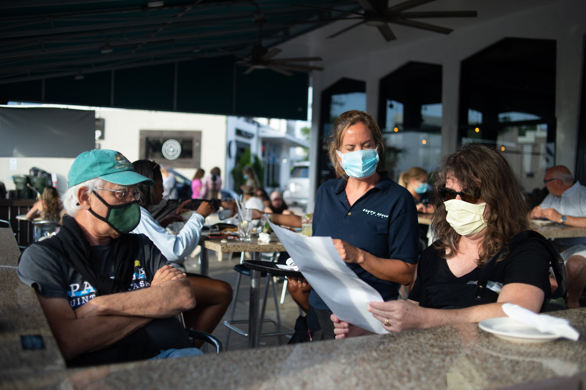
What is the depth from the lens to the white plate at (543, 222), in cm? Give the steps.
Edges: (532, 223), (556, 223)
Real size across the line of sight ≈ 24.7 cm
Size in pixels = 556 - 532 = 24 px
Focal length ≈ 460 px
Distance = focal length × real size / size in pixels = 460 × 24.7 / 24 = 473.4 cm
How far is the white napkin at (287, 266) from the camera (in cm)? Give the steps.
Edges: (275, 264), (296, 264)
Real size across the line of sight ≈ 9.0 cm
Size in pixels = 296 - 275 = 21 px
Distance = focal length × real size / size in pixels = 460 × 9.0 / 21 = 197.1 cm
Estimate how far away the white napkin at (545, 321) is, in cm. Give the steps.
Edges: (503, 310), (579, 334)
Real size across the line of sight ≈ 18.9 cm
Size in pixels = √((579 - 503)² + (334 - 310)²) = 80 px
Distance = focal length × real size / size in pixels = 460 × 18.9 / 80 = 108.7 cm
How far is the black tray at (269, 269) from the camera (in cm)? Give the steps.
Edges: (243, 264), (301, 273)
Real size across the line of sight ≈ 24.9 cm
Size in pixels = √((301 - 243)² + (273 - 264)²) = 59 px
Distance = focal length × real size / size in pixels = 460 × 24.9 / 59 = 194.1 cm
